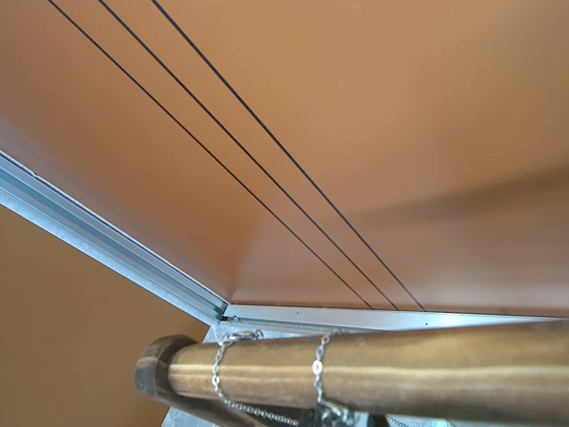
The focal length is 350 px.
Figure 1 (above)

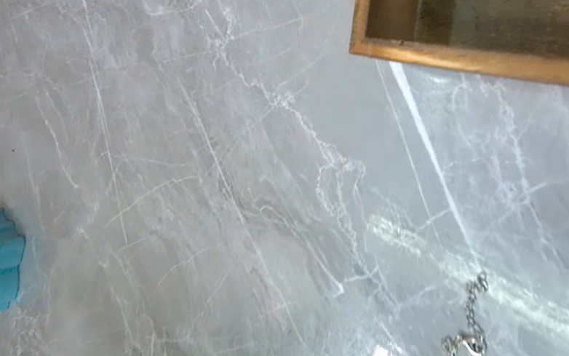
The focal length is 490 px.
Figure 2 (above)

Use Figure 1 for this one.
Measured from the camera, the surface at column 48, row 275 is 54 cm away.
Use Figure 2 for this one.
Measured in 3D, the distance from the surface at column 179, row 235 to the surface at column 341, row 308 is 12 cm.
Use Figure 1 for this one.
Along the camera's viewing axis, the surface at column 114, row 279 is 59 cm out.
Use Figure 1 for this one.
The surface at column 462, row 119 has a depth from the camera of 18 cm.
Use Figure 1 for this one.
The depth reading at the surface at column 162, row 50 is 24 cm.
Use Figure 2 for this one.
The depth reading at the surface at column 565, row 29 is 15 cm.
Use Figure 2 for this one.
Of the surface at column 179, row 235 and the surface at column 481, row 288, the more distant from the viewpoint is the surface at column 179, row 235.
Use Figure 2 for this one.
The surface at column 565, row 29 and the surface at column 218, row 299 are 22 cm apart.
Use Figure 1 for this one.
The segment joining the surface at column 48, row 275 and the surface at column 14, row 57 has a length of 31 cm.
